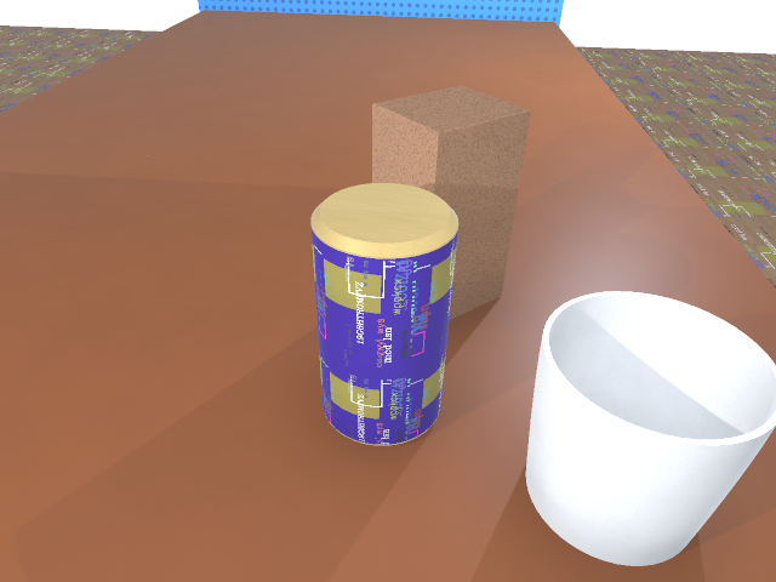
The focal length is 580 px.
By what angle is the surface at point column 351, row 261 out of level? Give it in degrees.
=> 90
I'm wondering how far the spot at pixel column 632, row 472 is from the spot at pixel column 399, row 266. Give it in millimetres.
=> 117
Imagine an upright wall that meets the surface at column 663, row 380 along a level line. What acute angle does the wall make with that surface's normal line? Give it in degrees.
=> 86
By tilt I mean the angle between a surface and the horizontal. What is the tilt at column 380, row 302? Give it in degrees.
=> 90
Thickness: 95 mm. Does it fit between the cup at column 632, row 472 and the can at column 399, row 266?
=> No
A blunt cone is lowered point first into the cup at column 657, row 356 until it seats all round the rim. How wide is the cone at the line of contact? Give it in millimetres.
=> 86
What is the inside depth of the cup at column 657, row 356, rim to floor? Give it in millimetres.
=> 83
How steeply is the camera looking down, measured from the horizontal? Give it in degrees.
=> 35
